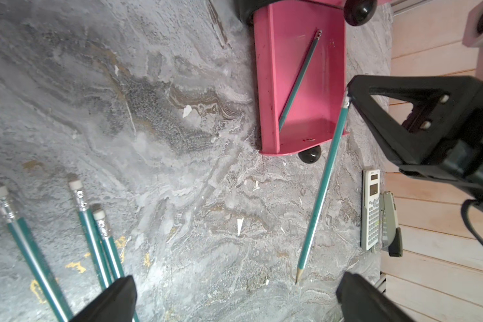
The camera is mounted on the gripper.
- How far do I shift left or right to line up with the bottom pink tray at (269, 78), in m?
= right: 0.032
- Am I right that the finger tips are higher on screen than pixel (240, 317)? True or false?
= true
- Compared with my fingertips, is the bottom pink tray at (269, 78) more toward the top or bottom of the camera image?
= top
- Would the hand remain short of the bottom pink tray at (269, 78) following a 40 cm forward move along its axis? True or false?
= false
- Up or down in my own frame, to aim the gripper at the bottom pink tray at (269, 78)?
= up
